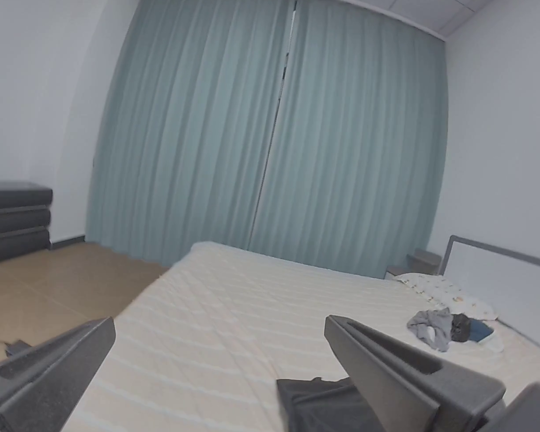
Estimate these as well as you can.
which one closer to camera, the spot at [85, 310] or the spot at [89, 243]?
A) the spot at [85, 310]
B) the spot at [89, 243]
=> A
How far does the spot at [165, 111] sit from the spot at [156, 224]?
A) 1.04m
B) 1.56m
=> A
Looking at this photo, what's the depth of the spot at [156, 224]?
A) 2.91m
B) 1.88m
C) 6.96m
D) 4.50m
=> B
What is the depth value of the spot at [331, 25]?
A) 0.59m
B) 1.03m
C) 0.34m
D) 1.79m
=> D
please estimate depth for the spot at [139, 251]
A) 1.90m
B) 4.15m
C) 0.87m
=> A
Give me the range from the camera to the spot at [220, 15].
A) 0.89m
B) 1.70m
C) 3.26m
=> B
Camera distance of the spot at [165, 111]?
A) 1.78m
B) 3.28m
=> A
